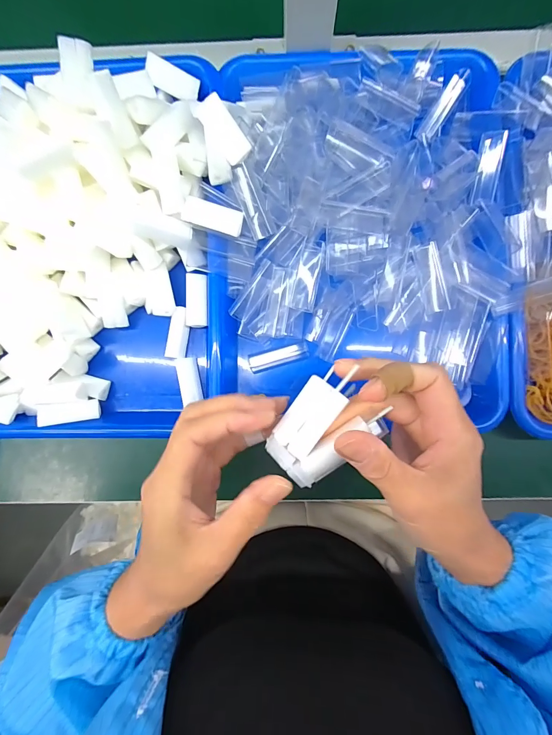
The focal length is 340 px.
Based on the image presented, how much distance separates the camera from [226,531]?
191 mm

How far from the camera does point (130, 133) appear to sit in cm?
25.4

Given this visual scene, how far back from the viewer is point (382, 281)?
0.29 m

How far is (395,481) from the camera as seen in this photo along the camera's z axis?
18.7 cm

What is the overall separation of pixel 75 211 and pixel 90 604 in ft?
0.93

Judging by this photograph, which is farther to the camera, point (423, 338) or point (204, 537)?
point (423, 338)

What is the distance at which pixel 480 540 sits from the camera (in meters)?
0.20

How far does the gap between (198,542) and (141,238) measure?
0.756 ft

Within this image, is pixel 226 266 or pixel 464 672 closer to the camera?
pixel 464 672

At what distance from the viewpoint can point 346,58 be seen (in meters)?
0.30

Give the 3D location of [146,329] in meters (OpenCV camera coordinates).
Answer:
(-0.121, -0.035, 0.315)

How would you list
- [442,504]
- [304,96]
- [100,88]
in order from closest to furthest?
[442,504]
[100,88]
[304,96]

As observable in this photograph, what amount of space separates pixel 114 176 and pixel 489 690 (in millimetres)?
404

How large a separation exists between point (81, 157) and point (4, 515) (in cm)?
124.4

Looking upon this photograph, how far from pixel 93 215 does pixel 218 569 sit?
26.9 centimetres

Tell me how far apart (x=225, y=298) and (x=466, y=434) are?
0.672 ft

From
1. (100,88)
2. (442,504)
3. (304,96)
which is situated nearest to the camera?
(442,504)

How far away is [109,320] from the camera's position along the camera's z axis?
298 mm

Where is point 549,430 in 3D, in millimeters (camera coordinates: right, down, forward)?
(226, 52, 279)

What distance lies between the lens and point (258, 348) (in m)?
0.31

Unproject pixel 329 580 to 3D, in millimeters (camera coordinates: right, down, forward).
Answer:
(47, 188, 298)

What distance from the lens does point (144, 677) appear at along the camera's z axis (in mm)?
187

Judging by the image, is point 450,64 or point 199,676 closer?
point 199,676
